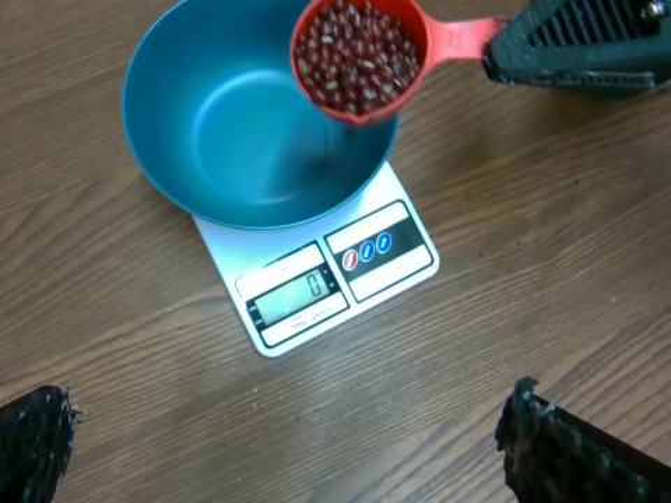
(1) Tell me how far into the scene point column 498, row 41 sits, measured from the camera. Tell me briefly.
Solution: Along the camera's viewing axis, point column 498, row 41 is 0.203 metres out.
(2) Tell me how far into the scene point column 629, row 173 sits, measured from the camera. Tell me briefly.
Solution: Along the camera's viewing axis, point column 629, row 173 is 0.403 metres out.
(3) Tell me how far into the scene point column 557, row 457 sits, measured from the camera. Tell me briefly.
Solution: Along the camera's viewing axis, point column 557, row 457 is 0.083 metres out.
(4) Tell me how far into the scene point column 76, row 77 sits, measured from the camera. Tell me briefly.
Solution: Along the camera's viewing axis, point column 76, row 77 is 0.367 metres out.
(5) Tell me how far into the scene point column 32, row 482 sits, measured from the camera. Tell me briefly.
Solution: Along the camera's viewing axis, point column 32, row 482 is 0.079 metres out.
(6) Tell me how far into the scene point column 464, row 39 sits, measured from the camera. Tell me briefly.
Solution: Along the camera's viewing axis, point column 464, row 39 is 0.208 metres out.
